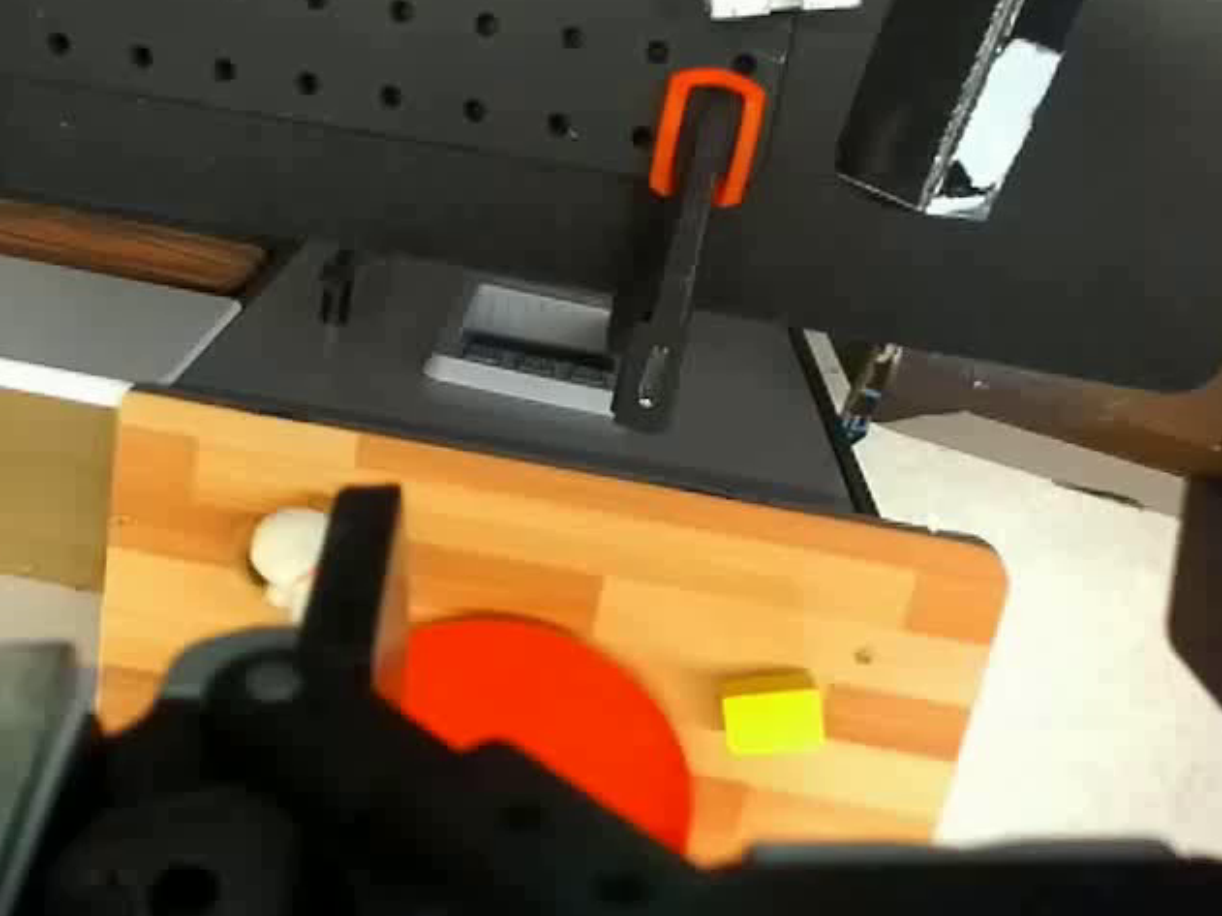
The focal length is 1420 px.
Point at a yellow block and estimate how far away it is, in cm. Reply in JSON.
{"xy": [765, 700], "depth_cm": 60.4}
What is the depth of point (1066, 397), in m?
1.09
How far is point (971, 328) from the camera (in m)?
0.44
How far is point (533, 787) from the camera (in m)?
0.10
